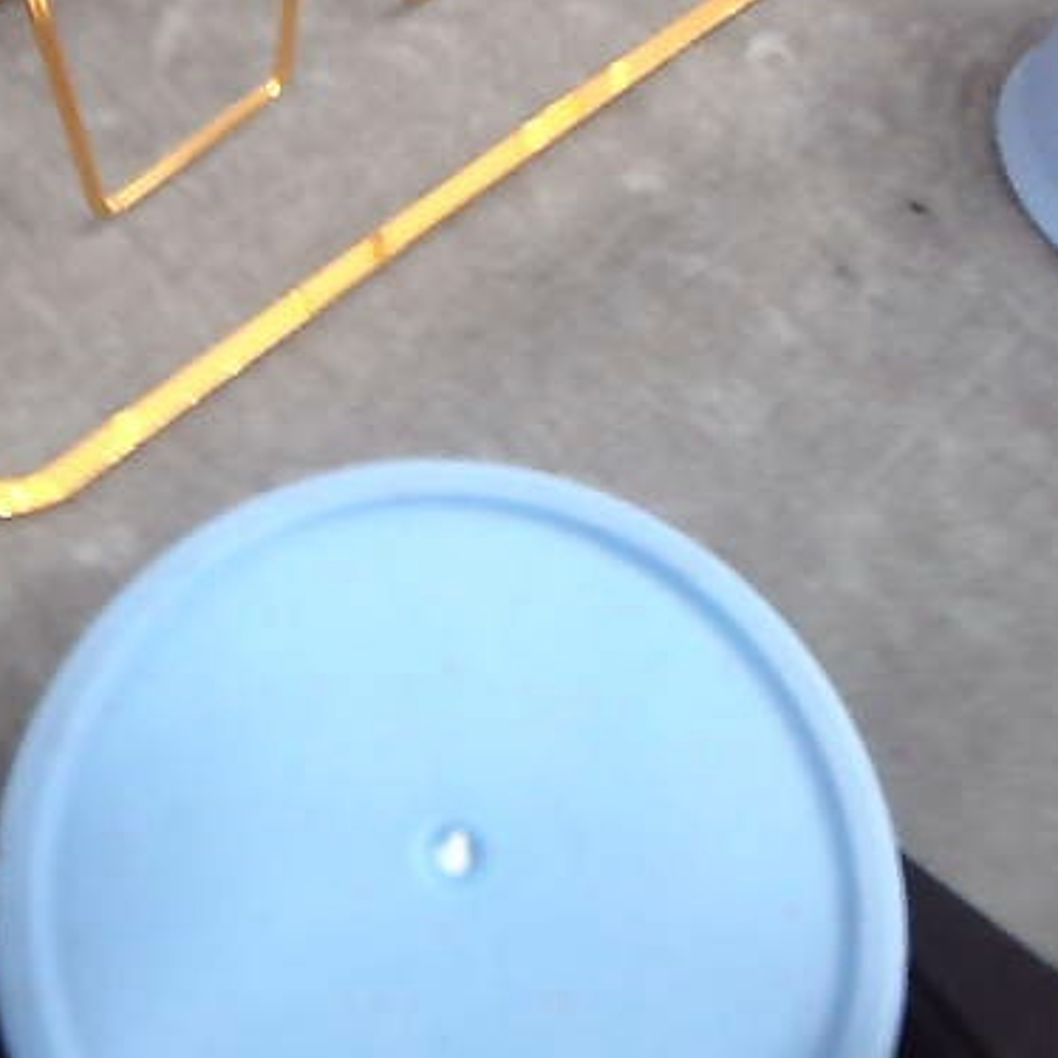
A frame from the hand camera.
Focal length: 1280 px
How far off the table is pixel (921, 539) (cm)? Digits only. 0.0
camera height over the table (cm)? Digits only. 19.1
